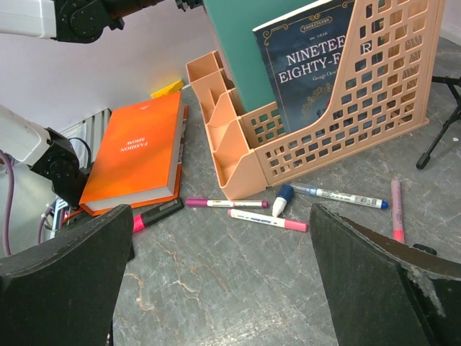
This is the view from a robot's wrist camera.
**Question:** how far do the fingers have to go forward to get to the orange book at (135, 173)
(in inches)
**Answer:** Looks like 10.7 in.

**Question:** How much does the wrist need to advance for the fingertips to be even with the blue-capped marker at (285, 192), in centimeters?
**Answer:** 18.8 cm forward.

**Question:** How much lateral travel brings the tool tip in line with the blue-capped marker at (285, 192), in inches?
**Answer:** Should be 3.6 in to the right.

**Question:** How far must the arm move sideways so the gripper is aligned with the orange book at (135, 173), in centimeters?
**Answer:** Maybe 15.8 cm to the left.

